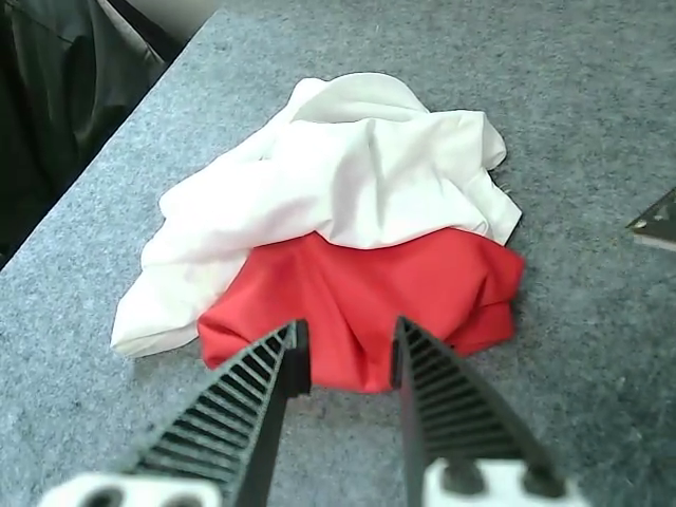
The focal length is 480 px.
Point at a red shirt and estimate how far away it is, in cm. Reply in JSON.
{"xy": [358, 295], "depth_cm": 27.4}
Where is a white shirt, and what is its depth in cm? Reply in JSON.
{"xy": [339, 170], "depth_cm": 28.2}
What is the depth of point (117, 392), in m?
0.330
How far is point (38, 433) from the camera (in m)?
0.330
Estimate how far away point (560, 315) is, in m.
0.282
